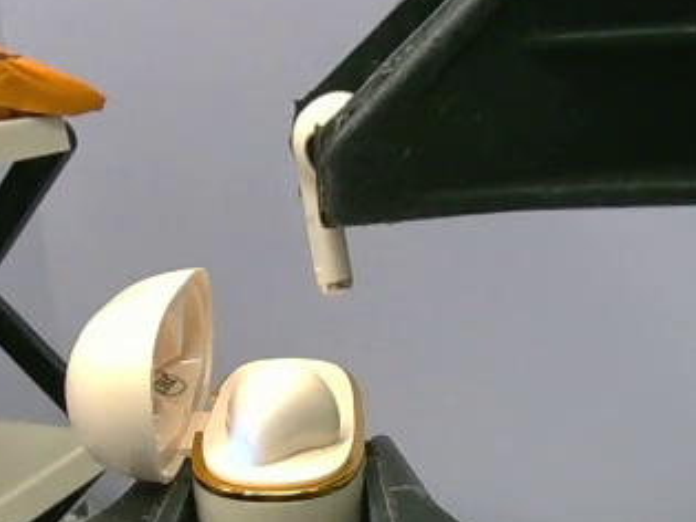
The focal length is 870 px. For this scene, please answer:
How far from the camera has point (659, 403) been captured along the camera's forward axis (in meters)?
0.708

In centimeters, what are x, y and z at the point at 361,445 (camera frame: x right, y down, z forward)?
(0.2, 2.5, 11.6)

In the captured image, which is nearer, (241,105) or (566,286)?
(566,286)

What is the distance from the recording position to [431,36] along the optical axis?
12.4cm

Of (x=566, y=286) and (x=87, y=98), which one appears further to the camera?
(x=566, y=286)

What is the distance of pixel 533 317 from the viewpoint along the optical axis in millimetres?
730

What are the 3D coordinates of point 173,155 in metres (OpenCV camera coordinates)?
(-0.164, -0.097, 0.820)

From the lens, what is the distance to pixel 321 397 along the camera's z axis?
11.3cm

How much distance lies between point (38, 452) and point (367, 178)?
1.547 ft

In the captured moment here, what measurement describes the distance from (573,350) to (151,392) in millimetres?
663

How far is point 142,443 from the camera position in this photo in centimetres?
10.1

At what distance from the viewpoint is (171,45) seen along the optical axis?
79.6cm

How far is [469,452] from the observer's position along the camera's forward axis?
2.547ft

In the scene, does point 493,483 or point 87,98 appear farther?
point 493,483

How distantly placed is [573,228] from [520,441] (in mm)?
193

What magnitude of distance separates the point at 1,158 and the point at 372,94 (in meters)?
0.393

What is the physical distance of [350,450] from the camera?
0.111 meters

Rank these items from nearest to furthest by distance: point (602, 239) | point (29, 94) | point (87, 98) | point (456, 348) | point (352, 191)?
point (352, 191), point (29, 94), point (87, 98), point (602, 239), point (456, 348)

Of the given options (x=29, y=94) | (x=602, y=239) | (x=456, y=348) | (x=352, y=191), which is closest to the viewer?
(x=352, y=191)

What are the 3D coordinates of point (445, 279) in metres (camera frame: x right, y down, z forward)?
(0.083, 0.017, 0.751)

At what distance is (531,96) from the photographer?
5.05 inches

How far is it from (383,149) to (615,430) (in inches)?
25.86
